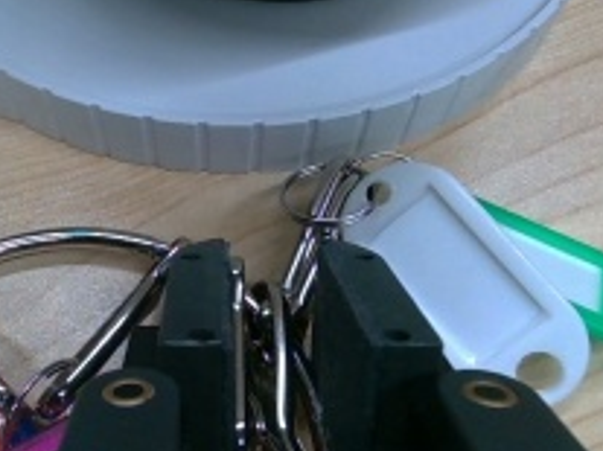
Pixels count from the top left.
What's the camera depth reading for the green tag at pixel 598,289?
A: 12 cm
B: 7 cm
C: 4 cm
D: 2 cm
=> A
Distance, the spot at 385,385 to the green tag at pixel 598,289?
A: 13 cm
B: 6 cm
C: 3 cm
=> B
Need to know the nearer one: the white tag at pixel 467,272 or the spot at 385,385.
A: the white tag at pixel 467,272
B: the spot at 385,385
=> B
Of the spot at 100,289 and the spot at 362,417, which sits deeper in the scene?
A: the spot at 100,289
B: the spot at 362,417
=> A
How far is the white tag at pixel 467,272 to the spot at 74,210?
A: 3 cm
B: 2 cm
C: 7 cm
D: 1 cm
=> C
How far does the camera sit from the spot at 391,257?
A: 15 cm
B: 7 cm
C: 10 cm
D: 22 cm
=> C
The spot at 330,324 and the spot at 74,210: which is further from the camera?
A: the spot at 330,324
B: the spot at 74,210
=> B
